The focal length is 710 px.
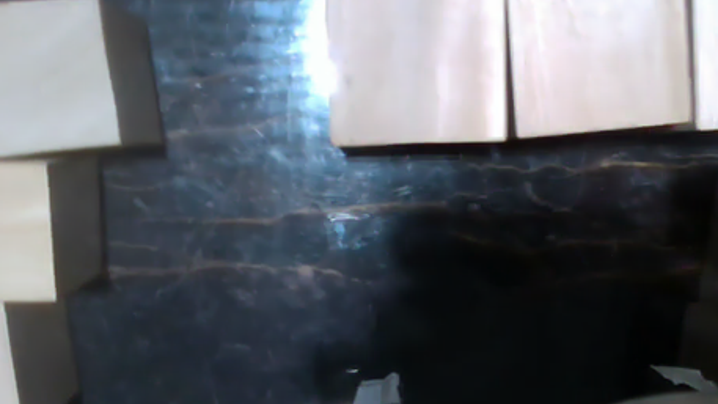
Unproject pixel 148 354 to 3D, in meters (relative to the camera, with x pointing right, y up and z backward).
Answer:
(-0.088, -0.064, -0.302)

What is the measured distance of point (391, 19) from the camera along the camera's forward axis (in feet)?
0.755

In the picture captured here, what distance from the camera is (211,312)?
0.983 feet

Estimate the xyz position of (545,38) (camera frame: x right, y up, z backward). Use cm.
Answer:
(6.0, 5.3, -22.9)

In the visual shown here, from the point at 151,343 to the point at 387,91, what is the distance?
0.152 meters

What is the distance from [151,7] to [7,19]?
0.061 metres

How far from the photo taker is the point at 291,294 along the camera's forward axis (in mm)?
298

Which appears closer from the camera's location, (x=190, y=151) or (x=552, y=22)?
(x=552, y=22)

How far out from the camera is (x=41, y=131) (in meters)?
0.244

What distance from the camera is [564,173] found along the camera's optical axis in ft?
0.955

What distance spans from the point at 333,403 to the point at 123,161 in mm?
133

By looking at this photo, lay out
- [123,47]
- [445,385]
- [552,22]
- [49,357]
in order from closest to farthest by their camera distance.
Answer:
[552,22] < [123,47] < [49,357] < [445,385]

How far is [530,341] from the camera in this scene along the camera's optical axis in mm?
298

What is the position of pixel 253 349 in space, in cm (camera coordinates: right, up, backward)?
(-4.4, -6.2, -30.1)

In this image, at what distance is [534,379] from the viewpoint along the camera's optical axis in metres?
0.299

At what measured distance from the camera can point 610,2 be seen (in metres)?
0.228

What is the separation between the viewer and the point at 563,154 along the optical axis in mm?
290

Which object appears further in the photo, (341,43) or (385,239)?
(385,239)

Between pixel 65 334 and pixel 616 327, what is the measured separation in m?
0.229

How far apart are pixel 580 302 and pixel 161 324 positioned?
0.176 metres

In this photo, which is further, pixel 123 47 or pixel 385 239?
pixel 385 239

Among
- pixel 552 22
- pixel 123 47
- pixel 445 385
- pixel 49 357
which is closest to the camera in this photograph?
pixel 552 22
